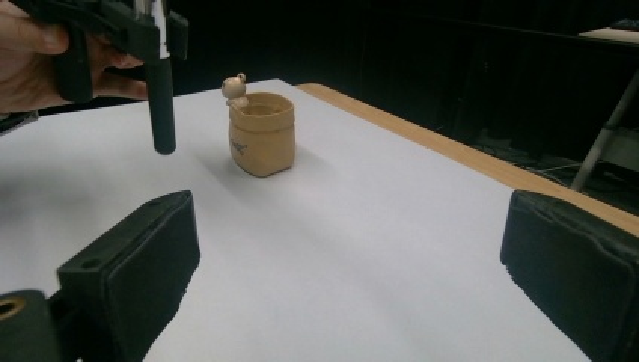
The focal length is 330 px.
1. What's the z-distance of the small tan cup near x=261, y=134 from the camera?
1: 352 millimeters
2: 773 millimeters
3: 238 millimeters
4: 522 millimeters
1
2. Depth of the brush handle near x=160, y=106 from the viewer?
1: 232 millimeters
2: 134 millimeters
1
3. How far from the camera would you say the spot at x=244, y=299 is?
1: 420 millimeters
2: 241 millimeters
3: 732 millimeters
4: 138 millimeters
2
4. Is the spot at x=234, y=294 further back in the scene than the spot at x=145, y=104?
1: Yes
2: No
2
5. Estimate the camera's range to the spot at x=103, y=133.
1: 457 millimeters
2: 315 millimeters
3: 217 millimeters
1
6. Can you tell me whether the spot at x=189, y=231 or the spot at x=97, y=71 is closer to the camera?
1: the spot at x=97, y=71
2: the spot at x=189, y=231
2
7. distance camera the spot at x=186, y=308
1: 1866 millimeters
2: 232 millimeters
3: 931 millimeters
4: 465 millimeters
2
